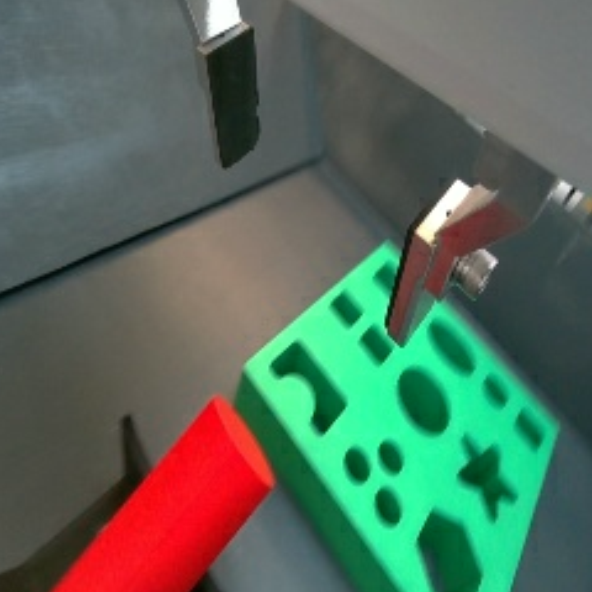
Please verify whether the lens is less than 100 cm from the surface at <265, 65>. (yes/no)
yes
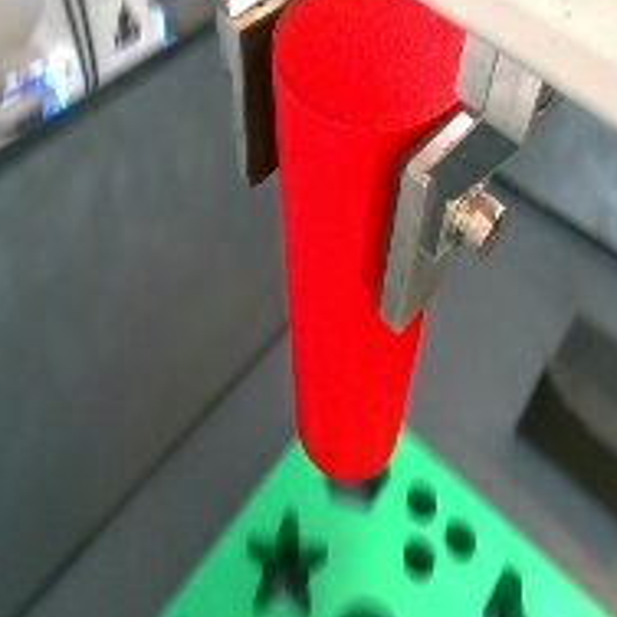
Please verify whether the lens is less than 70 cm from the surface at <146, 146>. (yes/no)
yes
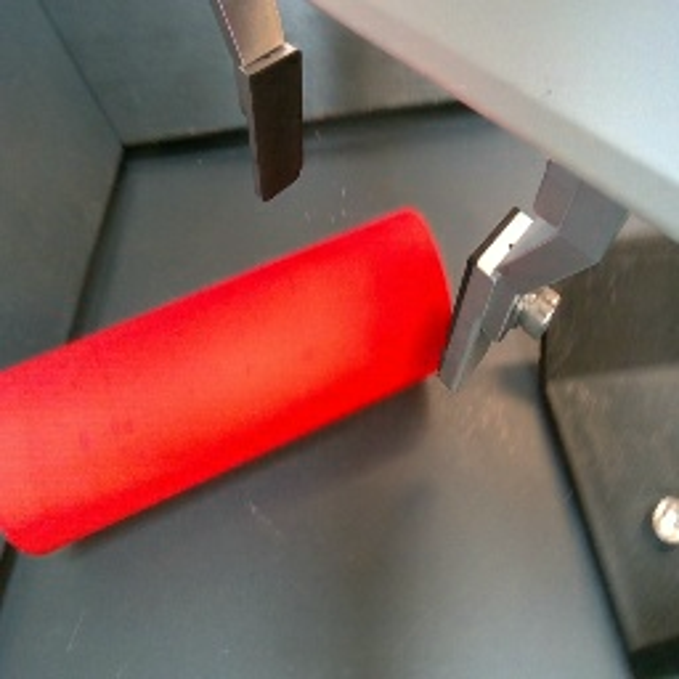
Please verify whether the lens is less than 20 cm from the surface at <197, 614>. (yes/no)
yes
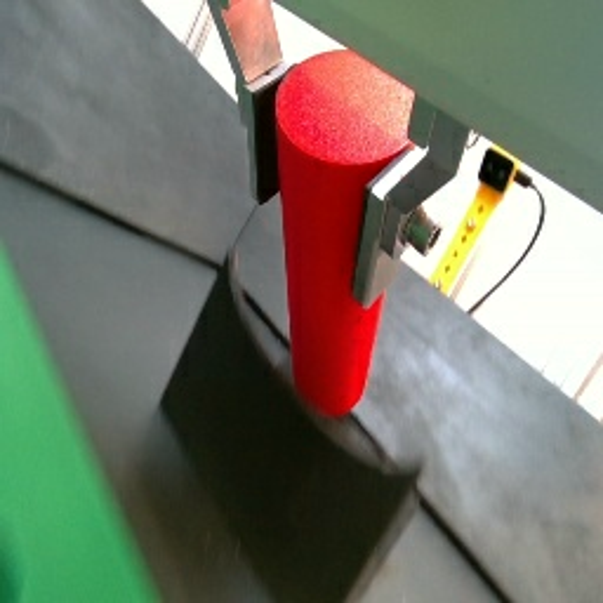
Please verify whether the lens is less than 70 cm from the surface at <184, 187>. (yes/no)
yes
